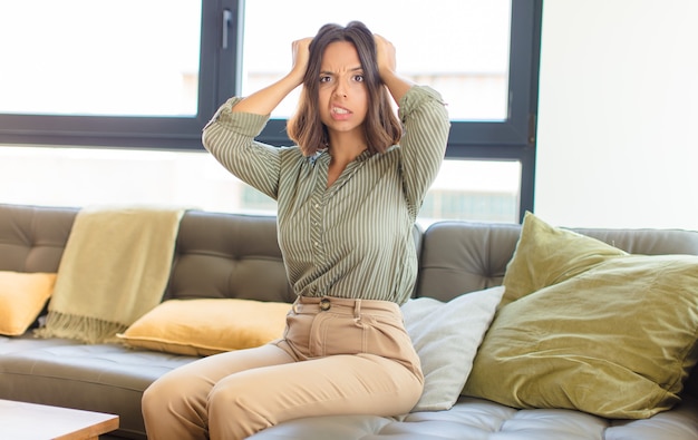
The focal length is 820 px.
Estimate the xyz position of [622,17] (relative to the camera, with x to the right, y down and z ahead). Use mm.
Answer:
(883, -655, 2654)

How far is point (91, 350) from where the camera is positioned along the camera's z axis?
8.26 feet

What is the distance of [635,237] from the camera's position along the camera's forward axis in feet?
7.37

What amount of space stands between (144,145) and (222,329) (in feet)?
3.88

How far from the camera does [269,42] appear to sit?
10.6 ft

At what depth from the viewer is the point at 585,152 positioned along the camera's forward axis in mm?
2689

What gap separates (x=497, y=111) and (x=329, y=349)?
57.9 inches

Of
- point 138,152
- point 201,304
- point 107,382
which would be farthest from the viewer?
point 138,152

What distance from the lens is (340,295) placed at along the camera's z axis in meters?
1.79

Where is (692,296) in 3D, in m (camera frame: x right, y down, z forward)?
(0.75, 0.17, 1.79)

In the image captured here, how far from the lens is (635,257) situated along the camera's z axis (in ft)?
6.62

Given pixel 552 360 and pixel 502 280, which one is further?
pixel 502 280

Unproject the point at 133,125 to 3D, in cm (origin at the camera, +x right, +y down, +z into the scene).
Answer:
(-87, -38, 330)

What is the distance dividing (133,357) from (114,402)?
0.28 meters

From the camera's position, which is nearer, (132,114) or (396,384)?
(396,384)

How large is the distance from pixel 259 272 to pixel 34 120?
1.40 m

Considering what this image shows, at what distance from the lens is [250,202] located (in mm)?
3285

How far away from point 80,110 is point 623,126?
2186mm

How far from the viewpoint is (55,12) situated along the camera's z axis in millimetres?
3559

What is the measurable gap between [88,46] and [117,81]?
220mm

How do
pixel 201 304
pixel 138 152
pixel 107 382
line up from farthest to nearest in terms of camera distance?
pixel 138 152, pixel 201 304, pixel 107 382

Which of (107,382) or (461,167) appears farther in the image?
(461,167)

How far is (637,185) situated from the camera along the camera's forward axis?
2627mm
